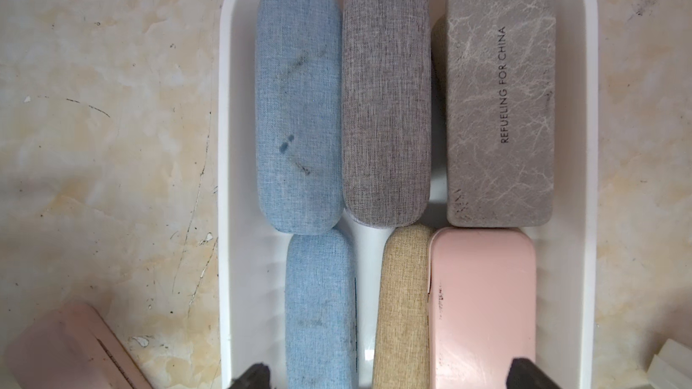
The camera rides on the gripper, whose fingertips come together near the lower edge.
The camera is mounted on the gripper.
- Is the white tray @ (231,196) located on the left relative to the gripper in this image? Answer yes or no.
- yes
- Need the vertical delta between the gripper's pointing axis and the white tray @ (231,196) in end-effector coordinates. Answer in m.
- 0.015 metres up
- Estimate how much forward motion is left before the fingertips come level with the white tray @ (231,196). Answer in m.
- 0.128 metres
